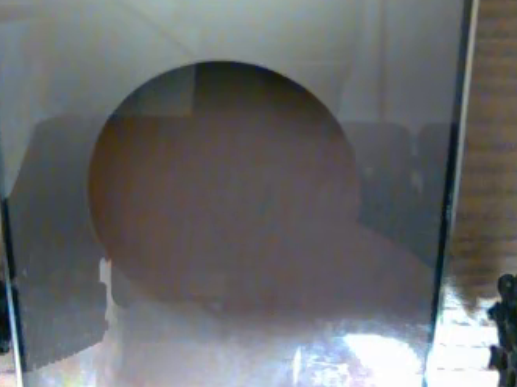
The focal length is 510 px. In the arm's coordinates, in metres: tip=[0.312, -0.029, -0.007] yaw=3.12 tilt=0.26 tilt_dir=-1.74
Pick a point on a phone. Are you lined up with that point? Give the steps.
Phone: at (223, 77)
Spot straight below the gripper: (253, 305)
Gap right in the picture ~ -0.006 m
Gap up in the picture ~ 0.043 m
Picture right, in the arm's axes = (cos(yaw), sin(yaw)) = (cos(3.12), sin(3.12)) = (-1.000, 0.022)
Picture up, in the arm's axes = (-sin(yaw), cos(yaw)) = (-0.022, -1.000)
Move = gap right * picture right + gap up * picture up = -0.006 * (-1.000, 0.022) + 0.043 * (-0.022, -1.000) = (0.005, -0.043) m
Goal = tip + move = (0.312, -0.029) + (0.005, -0.043) = (0.317, -0.072) m
Length of the move = sqrt(0.005**2 + (-0.043)**2) = 0.043 m
Lined up (within 0.02 m)? 0.043 >= 0.02, so no
